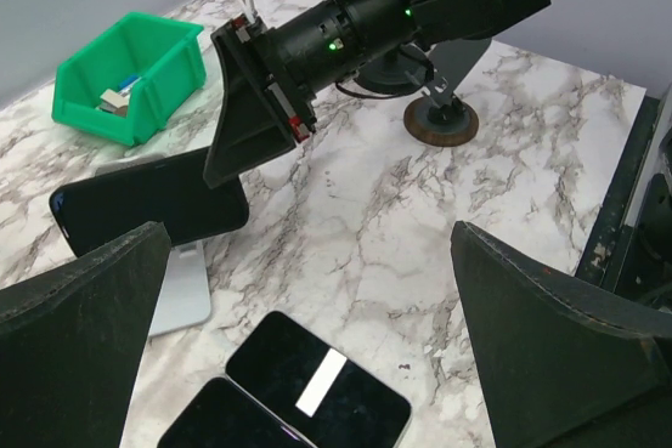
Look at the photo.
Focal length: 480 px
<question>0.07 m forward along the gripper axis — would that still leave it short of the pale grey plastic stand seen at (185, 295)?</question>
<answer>yes</answer>
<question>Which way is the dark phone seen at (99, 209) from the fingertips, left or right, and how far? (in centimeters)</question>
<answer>18 to the left</answer>
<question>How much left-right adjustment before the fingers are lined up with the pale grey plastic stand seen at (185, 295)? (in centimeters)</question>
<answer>13 to the left</answer>
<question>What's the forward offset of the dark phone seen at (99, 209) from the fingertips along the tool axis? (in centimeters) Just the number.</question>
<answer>14</answer>
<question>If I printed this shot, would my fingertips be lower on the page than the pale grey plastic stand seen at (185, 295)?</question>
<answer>no</answer>
